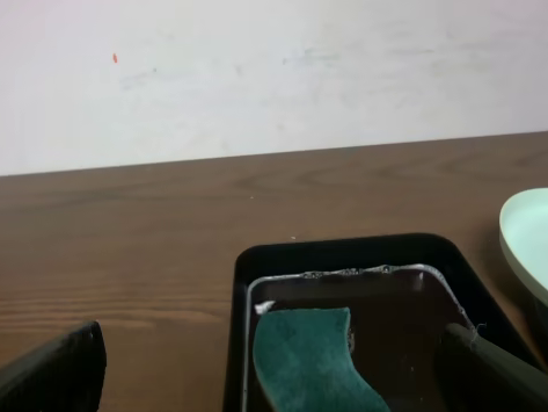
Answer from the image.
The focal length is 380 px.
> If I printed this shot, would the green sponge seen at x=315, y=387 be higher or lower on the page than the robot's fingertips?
Lower.
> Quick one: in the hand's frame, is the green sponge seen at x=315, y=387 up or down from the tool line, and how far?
13.1 cm down.
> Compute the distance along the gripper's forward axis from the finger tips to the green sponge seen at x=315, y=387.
9.2 cm.
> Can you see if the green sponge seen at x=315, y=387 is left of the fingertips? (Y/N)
N.
